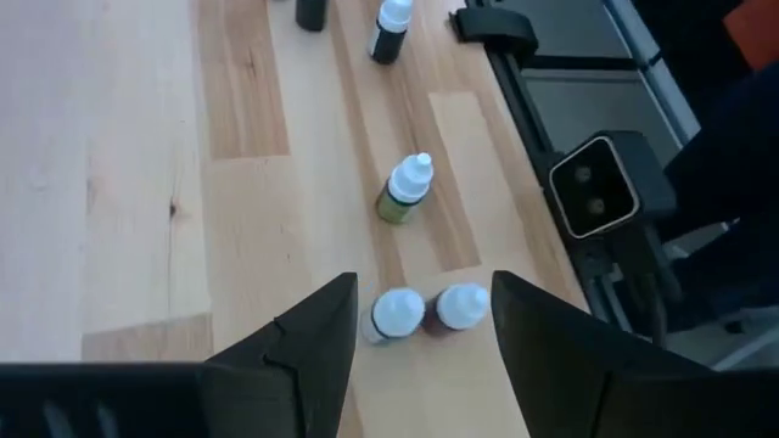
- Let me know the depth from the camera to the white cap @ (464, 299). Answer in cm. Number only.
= 15.2
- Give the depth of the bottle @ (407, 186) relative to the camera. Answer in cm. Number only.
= 17.3
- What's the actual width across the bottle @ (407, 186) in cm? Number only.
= 1.8
